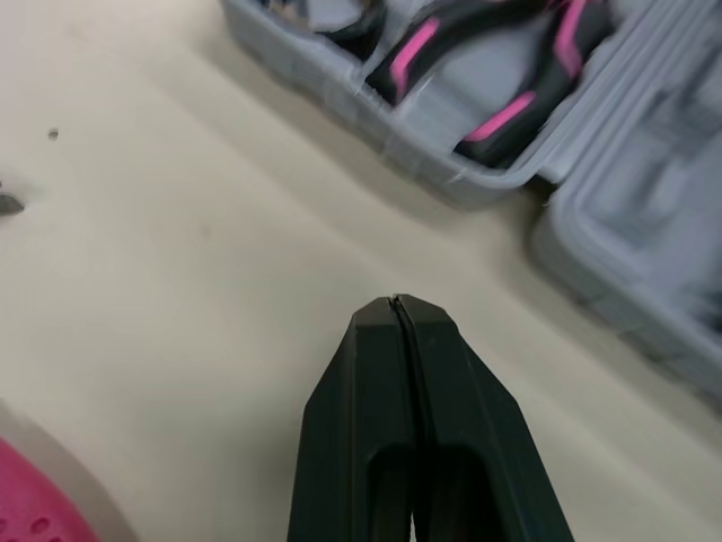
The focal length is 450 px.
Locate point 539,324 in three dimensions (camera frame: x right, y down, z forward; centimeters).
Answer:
(5.3, 1.6, 13.0)

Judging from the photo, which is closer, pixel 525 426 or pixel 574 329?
pixel 525 426

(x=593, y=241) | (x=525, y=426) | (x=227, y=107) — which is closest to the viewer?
(x=525, y=426)

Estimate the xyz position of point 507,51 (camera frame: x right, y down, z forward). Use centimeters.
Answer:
(5.2, -7.7, 15.6)

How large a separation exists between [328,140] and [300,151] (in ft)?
0.033

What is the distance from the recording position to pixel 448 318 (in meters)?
0.077

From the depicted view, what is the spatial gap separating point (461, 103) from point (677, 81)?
8.4cm

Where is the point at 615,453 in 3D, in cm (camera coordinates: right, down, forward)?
(6.9, 5.0, 11.7)

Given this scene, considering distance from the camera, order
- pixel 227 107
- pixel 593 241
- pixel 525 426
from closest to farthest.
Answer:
pixel 525 426 → pixel 593 241 → pixel 227 107

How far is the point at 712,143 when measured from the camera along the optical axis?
15.4cm

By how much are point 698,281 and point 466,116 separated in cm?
8.7

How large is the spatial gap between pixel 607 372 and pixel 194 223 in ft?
0.421

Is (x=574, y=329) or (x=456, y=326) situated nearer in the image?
(x=456, y=326)

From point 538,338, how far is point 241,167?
0.105 meters

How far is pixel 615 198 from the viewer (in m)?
0.138

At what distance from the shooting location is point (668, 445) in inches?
4.69

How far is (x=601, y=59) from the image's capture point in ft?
0.500

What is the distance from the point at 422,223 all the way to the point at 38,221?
11.4 centimetres

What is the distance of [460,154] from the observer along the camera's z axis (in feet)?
0.430

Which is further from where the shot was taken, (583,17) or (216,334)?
(583,17)

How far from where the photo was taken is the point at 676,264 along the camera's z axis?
0.132m

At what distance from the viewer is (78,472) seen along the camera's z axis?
0.107 metres

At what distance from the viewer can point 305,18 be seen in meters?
0.142
